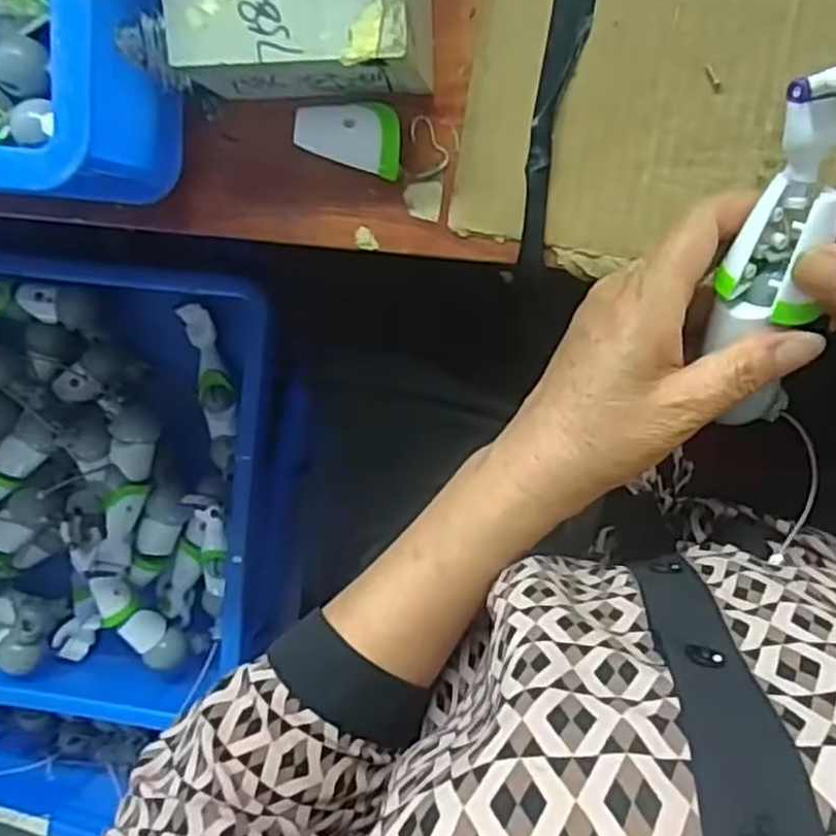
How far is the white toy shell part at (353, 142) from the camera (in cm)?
33.3
